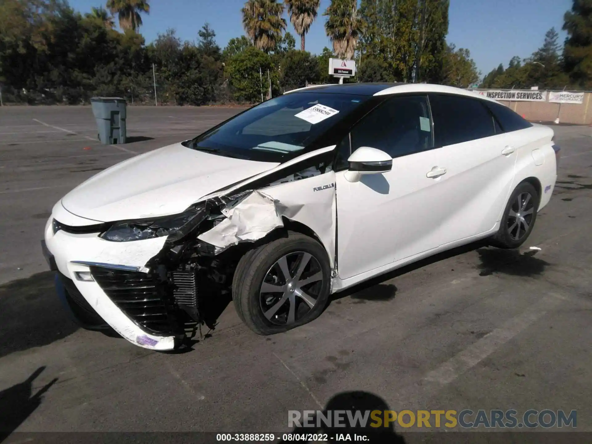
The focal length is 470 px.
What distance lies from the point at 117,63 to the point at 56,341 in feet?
126

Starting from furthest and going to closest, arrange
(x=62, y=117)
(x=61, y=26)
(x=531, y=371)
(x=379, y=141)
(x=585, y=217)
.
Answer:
(x=61, y=26)
(x=62, y=117)
(x=585, y=217)
(x=379, y=141)
(x=531, y=371)

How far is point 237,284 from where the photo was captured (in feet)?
9.82

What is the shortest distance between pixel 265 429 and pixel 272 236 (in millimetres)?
1155

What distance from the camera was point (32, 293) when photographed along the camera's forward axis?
12.8ft

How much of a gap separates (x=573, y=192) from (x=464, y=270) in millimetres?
4794

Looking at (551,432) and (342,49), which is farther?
(342,49)

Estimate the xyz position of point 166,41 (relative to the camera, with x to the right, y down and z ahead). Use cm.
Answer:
(-1047, -1455, 3759)

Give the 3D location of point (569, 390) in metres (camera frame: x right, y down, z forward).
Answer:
(1.63, 1.01, 2.78)

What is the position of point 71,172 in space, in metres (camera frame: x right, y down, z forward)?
(-4.26, -0.94, 8.81)

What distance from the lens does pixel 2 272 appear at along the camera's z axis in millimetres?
4297

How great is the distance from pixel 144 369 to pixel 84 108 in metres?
30.8

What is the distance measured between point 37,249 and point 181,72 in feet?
115

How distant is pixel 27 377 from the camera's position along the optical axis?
2836 millimetres

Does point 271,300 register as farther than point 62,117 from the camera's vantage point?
No

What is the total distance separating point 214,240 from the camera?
280cm

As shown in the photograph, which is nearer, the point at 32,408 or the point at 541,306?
the point at 32,408

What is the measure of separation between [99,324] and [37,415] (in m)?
0.63

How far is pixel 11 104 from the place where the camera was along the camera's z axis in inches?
1230

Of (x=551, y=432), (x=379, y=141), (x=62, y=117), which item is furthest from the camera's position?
(x=62, y=117)

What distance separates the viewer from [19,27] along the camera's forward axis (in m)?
31.9

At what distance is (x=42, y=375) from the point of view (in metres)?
2.86

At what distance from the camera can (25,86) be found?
32.9 metres
